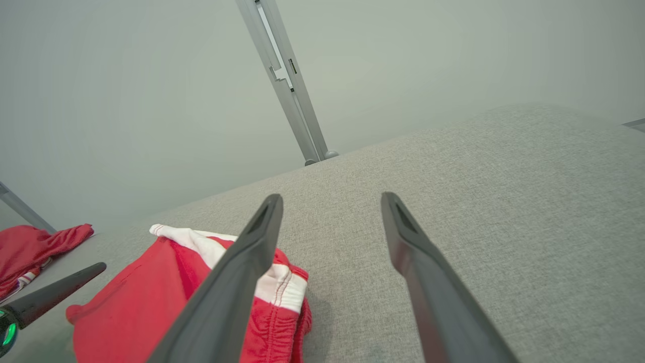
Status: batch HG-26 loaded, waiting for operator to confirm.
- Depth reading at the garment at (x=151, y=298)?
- ~24.2 cm
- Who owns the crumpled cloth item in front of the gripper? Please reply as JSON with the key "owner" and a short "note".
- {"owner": null, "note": "The photo can't show who owns it."}
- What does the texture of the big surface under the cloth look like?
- It has a fine, speckled grey texture, a bit like woven fabric.
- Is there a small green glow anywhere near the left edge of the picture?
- Yes, at the lower left.
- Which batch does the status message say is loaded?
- The loaded batch is HG-26.
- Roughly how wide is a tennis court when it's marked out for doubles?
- A doubles tennis court is about 11 metres (36 feet) wide.
